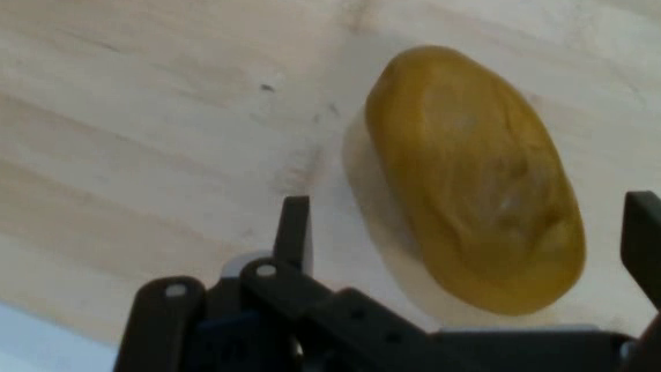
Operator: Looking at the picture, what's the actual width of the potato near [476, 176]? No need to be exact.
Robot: 5 cm or so.
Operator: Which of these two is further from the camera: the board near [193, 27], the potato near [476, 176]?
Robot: It would be the board.
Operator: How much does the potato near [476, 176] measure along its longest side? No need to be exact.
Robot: It's 9 cm long.
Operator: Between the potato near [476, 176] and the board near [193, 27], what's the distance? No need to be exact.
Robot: 14 cm
